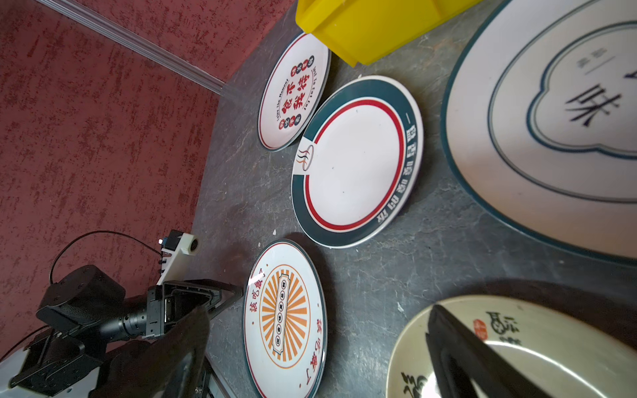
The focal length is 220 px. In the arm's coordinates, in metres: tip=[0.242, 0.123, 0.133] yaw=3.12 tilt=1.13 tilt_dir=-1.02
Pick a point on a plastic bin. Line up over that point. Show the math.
Plastic bin: pixel (363, 29)
Spot straight below the gripper: (432, 308)
Gap right in the picture ≈ 0.006 m, ignoring height (the point only appears left of the landing spot because of the viewpoint)
Gap up in the picture ≈ 0.238 m
Picture right, in the arm's axes = (cos(yaw), sin(yaw)) = (cos(3.12), sin(3.12)) = (-1.000, 0.022)
Picture up, in the arm's axes = (-sin(yaw), cos(yaw)) = (-0.022, -1.000)
Move = gap right × picture right + gap up × picture up = 0.006 × (-1.000, 0.022) + 0.238 × (-0.022, -1.000) = (-0.011, -0.238) m
New position = tip + move = (0.242, 0.123) + (-0.011, -0.238) = (0.231, -0.115) m
Length of the move = √((-0.011)² + (-0.238)²) = 0.238 m
Lined up before the move (within 0.02 m)? 0.238 ≥ 0.02, so no
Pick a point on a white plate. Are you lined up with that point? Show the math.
White plate: pixel (576, 362)
Spot straight below the gripper: (432, 308)
Gap right in the picture ≈ 0.068 m
Gap up in the picture ≈ -0.020 m
Picture right, in the arm's axes = (cos(yaw), sin(yaw)) = (cos(3.12), sin(3.12)) = (-1.000, 0.022)
Picture up, in the arm's axes = (-sin(yaw), cos(yaw)) = (-0.022, -1.000)
Move = gap right × picture right + gap up × picture up = 0.068 × (-1.000, 0.022) + (-0.020) × (-0.022, -1.000) = (-0.068, 0.021) m
New position = tip + move = (0.242, 0.123) + (-0.068, 0.021) = (0.174, 0.144) m
Length of the move = √((-0.068)² + 0.021²) = 0.071 m
Lined up (within 0.02 m)? 0.071 ≥ 0.02, so no
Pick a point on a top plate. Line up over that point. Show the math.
Top plate: pixel (359, 154)
Spot straight below the gripper: (432, 308)
Gap right in the picture ≈ -0.044 m
Gap up in the picture ≈ 0.144 m
Picture right, in the arm's axes = (cos(yaw), sin(yaw)) = (cos(3.12), sin(3.12)) = (-1.000, 0.022)
Picture up, in the arm's axes = (-sin(yaw), cos(yaw)) = (-0.022, -1.000)
Move = gap right × picture right + gap up × picture up = -0.044 × (-1.000, 0.022) + 0.144 × (-0.022, -1.000) = (0.041, -0.145) m
New position = tip + move = (0.242, 0.123) + (0.041, -0.145) = (0.283, -0.022) m
Length of the move = √(0.041² + (-0.145)²) = 0.151 m
Lined up before the move (within 0.02 m)? 0.151 ≥ 0.02, so no
